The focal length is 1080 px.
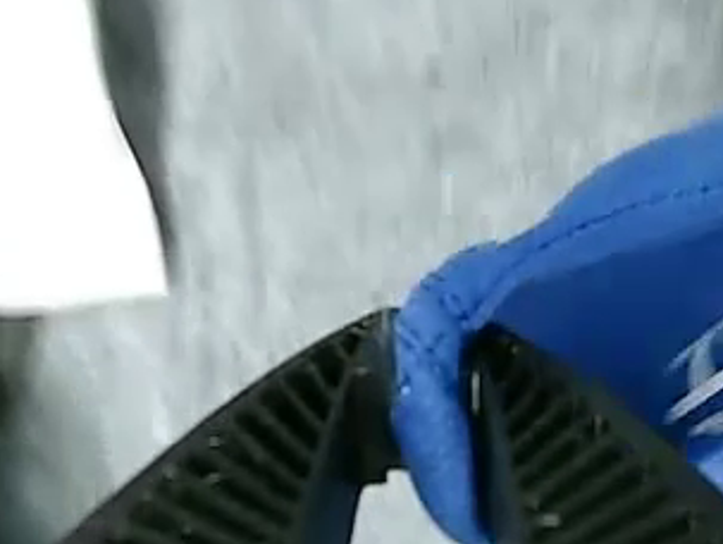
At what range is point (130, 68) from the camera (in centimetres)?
22.9

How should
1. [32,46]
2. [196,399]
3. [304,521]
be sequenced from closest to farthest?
[304,521]
[32,46]
[196,399]

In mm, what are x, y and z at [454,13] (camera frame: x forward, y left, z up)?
(218, -19, 53)

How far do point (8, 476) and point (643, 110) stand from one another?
6.46 inches

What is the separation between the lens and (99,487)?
0.261m

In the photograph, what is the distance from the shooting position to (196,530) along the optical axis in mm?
97

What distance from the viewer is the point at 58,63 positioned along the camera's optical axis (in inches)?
8.28

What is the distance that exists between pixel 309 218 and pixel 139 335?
0.153 feet

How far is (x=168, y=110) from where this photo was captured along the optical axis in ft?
0.759

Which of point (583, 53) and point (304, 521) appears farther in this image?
point (583, 53)

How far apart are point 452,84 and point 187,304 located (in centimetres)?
7.6

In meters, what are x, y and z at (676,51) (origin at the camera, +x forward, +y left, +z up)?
(0.215, -0.065, 0.045)

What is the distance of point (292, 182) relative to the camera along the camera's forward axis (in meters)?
0.233

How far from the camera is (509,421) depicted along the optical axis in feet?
0.363

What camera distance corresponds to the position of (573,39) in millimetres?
217

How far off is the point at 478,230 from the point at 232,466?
0.134 metres

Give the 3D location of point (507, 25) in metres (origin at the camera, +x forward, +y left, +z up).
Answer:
(0.218, -0.030, 0.050)

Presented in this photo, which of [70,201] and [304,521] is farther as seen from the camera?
[70,201]

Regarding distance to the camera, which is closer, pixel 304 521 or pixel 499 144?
pixel 304 521

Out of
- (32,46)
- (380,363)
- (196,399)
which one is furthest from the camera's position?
(196,399)

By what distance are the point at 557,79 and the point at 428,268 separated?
4.9cm

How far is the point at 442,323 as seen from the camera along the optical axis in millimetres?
125

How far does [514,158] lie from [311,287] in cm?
5.3
